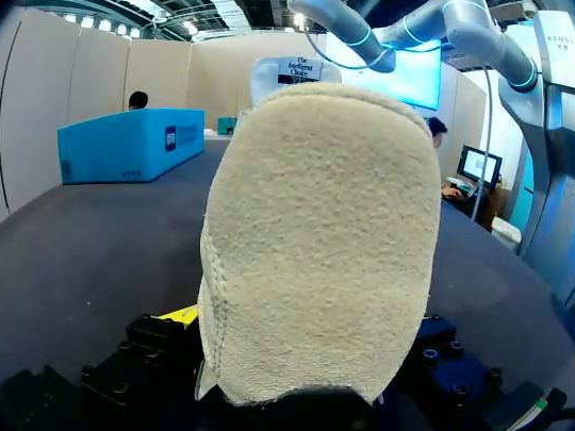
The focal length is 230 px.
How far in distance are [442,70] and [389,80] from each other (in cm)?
96.7

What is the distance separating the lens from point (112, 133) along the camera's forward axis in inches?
12.46

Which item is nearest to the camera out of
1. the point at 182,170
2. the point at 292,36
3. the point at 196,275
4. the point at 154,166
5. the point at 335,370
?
the point at 335,370

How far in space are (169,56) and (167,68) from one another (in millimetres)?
156

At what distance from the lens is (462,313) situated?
0.444ft

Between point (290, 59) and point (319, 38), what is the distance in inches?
94.04

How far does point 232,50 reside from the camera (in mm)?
1979

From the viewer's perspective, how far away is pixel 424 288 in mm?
52

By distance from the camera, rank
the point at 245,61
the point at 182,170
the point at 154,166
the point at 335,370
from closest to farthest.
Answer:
1. the point at 335,370
2. the point at 154,166
3. the point at 182,170
4. the point at 245,61

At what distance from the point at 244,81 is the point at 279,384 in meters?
2.599

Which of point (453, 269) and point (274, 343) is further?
point (453, 269)

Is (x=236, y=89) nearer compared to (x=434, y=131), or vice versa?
(x=434, y=131)

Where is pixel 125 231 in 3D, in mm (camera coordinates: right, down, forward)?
(-185, 17, 208)

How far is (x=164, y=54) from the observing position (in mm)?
1794

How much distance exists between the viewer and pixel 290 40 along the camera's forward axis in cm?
186.8

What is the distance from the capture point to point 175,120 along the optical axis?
43.8cm

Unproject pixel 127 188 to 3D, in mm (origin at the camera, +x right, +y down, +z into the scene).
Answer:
(-291, -50, 332)

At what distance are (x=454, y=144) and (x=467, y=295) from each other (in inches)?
104.68

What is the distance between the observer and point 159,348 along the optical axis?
5.7cm

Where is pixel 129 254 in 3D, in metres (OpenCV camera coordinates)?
(-0.151, 0.036, 0.174)

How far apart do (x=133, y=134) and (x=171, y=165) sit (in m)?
0.141

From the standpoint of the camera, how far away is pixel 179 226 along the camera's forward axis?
0.234m

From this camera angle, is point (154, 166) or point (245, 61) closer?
point (154, 166)
